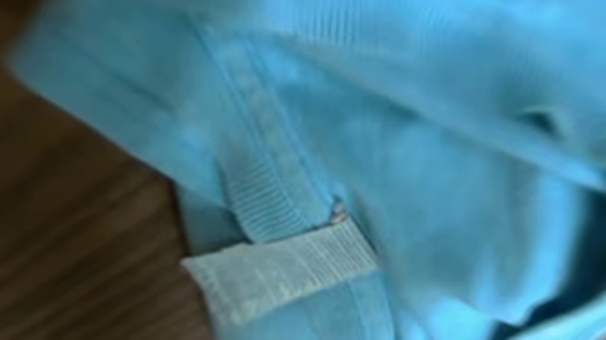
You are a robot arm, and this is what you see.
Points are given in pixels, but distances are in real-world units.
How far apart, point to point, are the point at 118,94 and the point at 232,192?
4 cm

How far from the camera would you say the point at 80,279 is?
20 cm

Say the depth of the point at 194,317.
21 cm

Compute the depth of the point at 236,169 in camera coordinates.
17 cm

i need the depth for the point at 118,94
16 cm

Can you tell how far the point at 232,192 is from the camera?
17 cm

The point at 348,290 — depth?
19 cm

